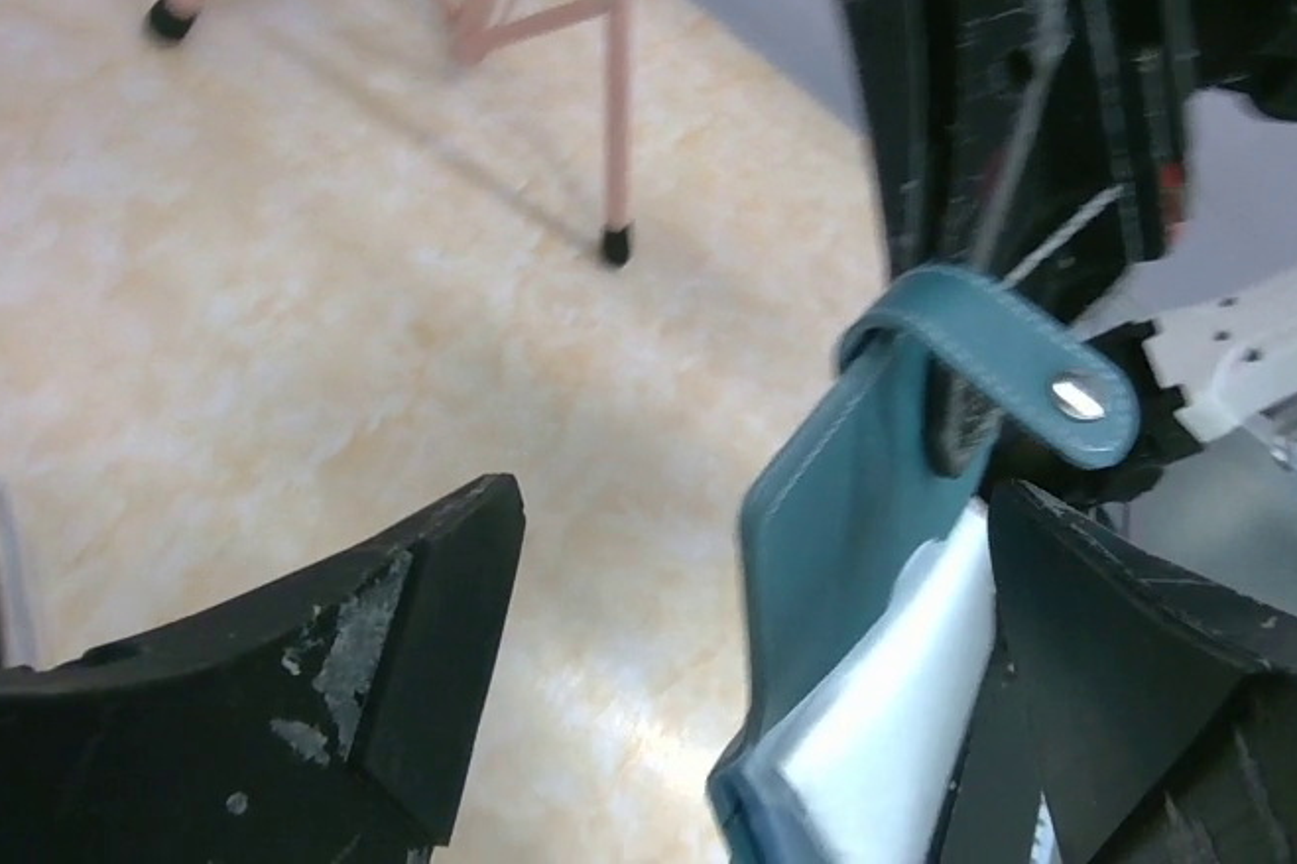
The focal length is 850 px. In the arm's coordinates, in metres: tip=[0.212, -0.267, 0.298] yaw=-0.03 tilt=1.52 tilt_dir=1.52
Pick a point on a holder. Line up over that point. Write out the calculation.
Holder: at (847, 512)
Spot straight below the gripper: (748, 502)
Error right in the picture: about 0.015 m
Error up in the picture: about -0.002 m
Picture right, in the arm's axes = (cos(yaw), sin(yaw)) = (cos(-0.03), sin(-0.03)) = (1.000, -0.030)
Picture up, in the arm's axes = (-sin(yaw), cos(yaw)) = (0.030, 1.000)
Move = error right * picture right + error up * picture up = 0.015 * (1.000, -0.030) + (-0.002) * (0.030, 1.000) = (0.015, -0.002) m
New position = tip + move = (0.212, -0.267) + (0.015, -0.002) = (0.227, -0.269) m
Distance to move = sqrt(0.015^2 + (-0.002)^2) = 0.015 m
Lined up to begin with (within 0.02 m)? 0.015 < 0.02, so yes
